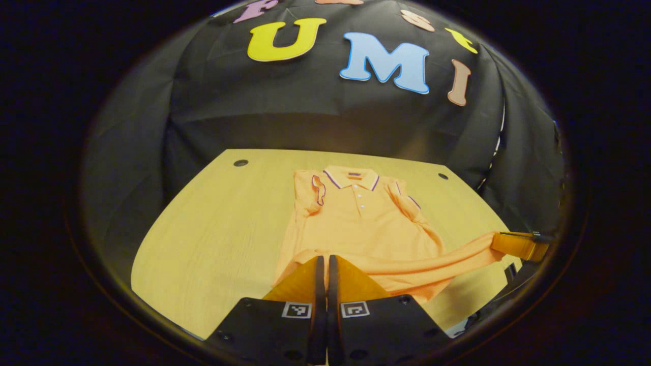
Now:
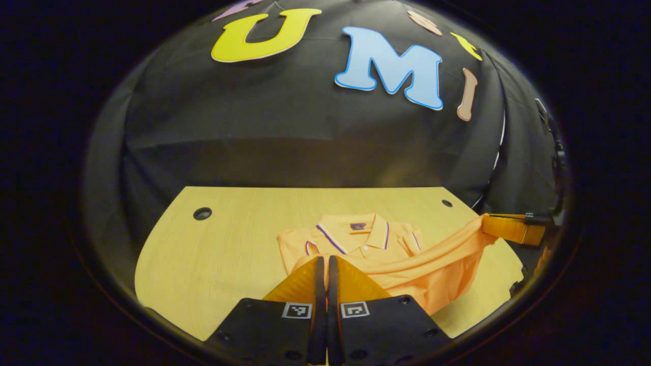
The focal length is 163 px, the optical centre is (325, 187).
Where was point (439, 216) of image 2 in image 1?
[428, 180]
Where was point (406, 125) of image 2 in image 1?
[398, 106]
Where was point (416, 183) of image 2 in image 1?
[413, 155]
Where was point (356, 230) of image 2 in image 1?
[352, 175]
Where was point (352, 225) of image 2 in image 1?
[349, 173]
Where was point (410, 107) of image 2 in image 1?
[400, 92]
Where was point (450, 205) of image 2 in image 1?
[446, 178]
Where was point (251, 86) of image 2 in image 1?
[280, 78]
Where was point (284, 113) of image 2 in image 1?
[304, 97]
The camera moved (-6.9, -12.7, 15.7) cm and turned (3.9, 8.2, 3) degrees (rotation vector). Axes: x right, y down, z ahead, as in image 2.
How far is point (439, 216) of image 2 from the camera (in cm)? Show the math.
In image 1: (428, 180)
Lens distortion: too large to triangulate
Estimated depth ≈ 46.4 cm
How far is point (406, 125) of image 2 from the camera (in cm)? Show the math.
In image 1: (398, 106)
Lens distortion: too large to triangulate
Estimated depth ≈ 46.2 cm
